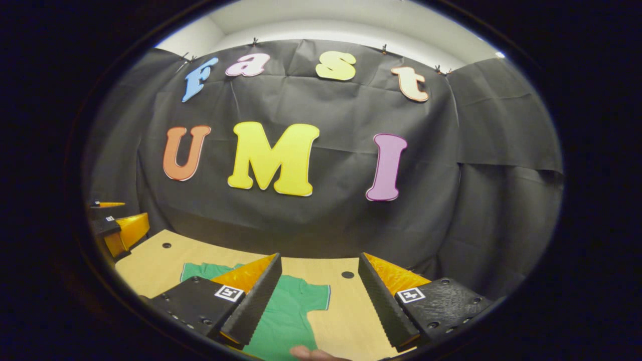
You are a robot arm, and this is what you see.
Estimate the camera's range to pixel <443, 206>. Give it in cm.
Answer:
about 62.1 centimeters
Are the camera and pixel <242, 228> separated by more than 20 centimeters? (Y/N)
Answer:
Y
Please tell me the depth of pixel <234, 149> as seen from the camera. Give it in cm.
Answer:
about 56.6 centimeters
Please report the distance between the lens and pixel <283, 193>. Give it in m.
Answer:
about 0.601 meters
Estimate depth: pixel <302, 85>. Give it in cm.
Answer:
about 56.9 centimeters
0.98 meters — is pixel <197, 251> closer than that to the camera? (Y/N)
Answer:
Y
